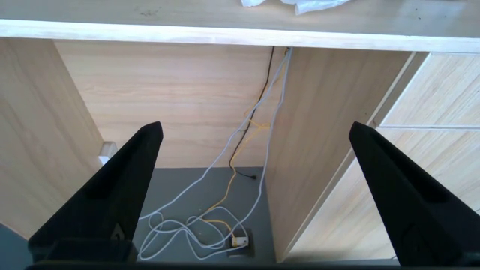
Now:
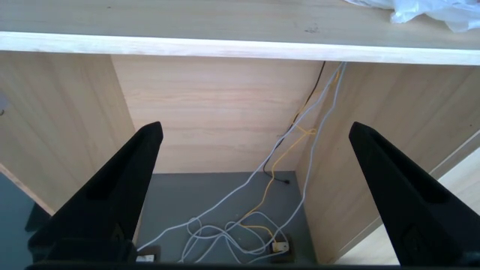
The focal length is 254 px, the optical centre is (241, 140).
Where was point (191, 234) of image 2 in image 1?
[151, 228]
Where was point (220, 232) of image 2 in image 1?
[181, 226]
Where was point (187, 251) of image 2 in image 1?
[145, 245]
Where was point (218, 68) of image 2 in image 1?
[167, 62]
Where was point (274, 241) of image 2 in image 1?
[233, 236]
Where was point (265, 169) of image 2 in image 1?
[230, 165]
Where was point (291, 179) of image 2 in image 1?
[258, 175]
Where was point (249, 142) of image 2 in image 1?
[211, 137]
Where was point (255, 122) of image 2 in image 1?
[213, 117]
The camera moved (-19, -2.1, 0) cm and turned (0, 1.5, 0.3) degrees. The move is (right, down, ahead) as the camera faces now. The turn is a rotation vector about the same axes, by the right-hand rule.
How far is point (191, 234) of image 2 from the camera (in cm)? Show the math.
In image 1: (151, 228)
Lens distortion: small
Corrected for the turn = (151, 228) rotated by (0, -1.5, -0.3) degrees = (144, 229)
Parallax in x = 144 - 191 = -47 px
Pixels from centre = 144 - 241 = -97 px
Depth = (focal length * move right - pixels from centre * move ahead) / parallax = (254 * (-19) - (-97) * 0) / (-47) = (-4826 - 0) / (-47) = -4826 / (-47) = 102.7 cm
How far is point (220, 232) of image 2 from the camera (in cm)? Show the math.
In image 1: (181, 226)
Lens distortion: small
Corrected for the turn = (181, 226) rotated by (0, -1.5, -0.3) degrees = (174, 227)
Parallax in x = 174 - 220 = -46 px
Pixels from centre = 174 - 241 = -67 px
Depth = (focal length * move right - pixels from centre * move ahead) / parallax = (254 * (-19) - (-67) * 0) / (-46) = (-4826 - 0) / (-46) = -4826 / (-46) = 104.9 cm
